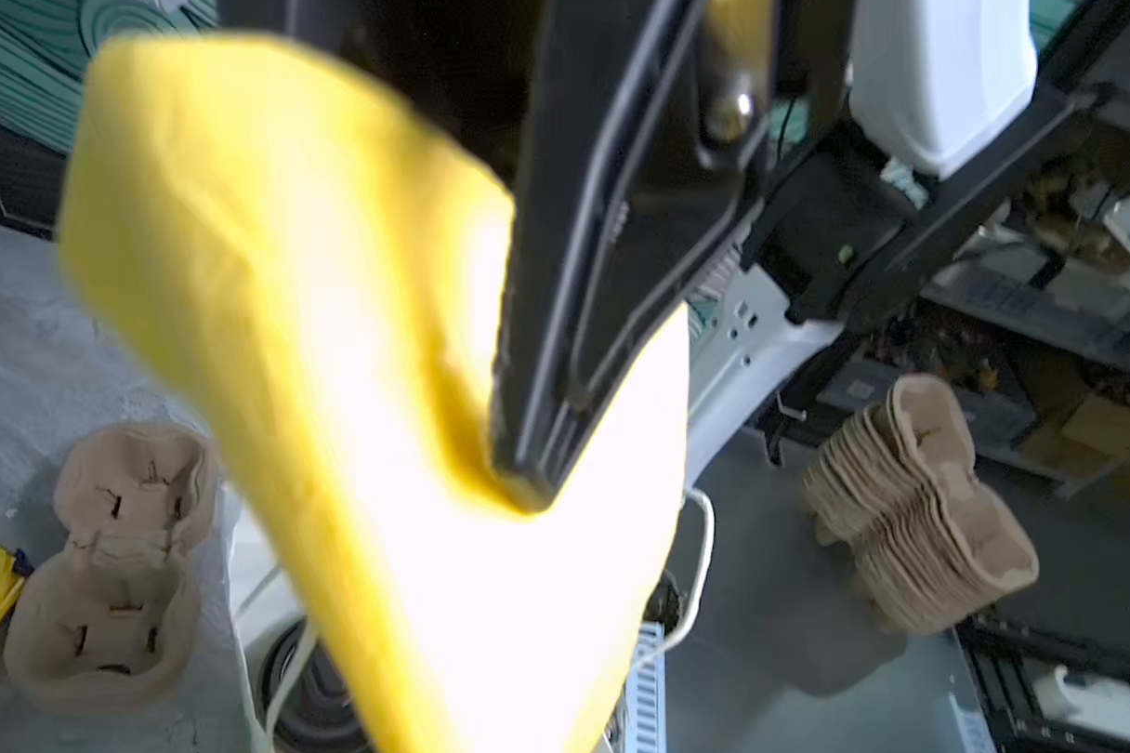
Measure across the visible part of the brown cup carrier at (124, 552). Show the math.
Physical size ≈ 22.4 cm
Edges: (80, 713), (160, 424)
Apparent size = √((160 − 80)² + (713 − 424)²) = 300 px
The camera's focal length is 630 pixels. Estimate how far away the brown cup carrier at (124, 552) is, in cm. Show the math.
Distance = focal length × physical size / apparent size = 630 × 22.4 / 300 = 47.0 cm
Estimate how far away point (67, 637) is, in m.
0.438
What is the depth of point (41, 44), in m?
0.641
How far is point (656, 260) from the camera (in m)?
0.081
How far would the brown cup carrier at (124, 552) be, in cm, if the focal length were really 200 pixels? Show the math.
Distance = focal length × physical size / apparent size = 200 × 22.4 / 300 = 14.9 cm
